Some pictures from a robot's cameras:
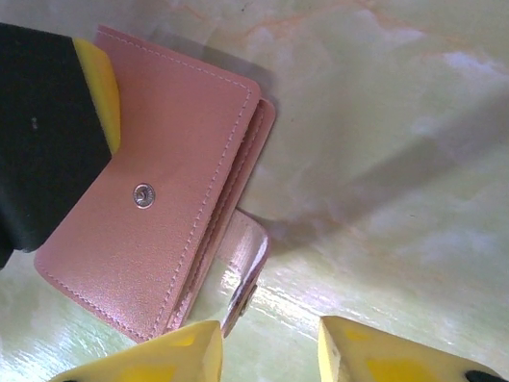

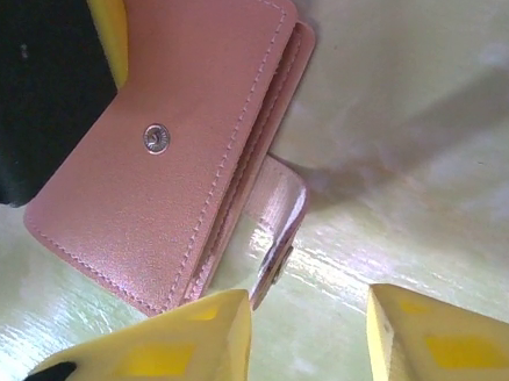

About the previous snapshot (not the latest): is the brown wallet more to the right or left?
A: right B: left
B: left
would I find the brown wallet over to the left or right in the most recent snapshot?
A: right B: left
B: left
